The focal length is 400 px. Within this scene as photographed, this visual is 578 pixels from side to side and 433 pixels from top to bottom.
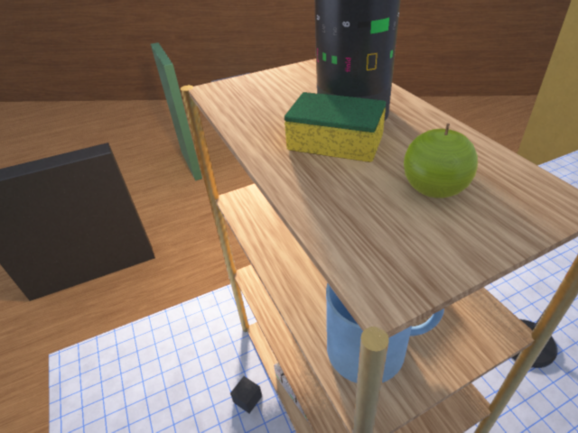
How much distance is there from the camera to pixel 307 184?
389mm

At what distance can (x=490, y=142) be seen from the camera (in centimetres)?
42.4

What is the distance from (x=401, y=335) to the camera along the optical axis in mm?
385

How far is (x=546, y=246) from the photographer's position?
12.08 inches

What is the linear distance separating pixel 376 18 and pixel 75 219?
1963 mm

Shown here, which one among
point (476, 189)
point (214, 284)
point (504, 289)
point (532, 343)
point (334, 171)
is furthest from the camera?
point (214, 284)

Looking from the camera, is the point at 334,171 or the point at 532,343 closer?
the point at 334,171

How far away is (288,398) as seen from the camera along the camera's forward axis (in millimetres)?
828

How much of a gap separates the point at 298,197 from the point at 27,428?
1874 mm

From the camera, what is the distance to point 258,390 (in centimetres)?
81.7

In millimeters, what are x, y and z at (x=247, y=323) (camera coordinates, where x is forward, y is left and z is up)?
(950, 95, -250)

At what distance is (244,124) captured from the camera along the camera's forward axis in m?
0.487

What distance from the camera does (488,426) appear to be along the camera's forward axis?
60.9 cm

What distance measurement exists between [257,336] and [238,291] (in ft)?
0.472

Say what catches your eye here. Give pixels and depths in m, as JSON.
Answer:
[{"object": "cube", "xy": [246, 394], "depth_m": 0.807}, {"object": "sponge", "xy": [335, 126], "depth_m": 0.396}]

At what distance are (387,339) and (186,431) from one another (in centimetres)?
69.8

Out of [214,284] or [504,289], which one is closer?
[504,289]

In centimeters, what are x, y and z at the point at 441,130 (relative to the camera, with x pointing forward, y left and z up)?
(34.0, -13.1, 7.4)
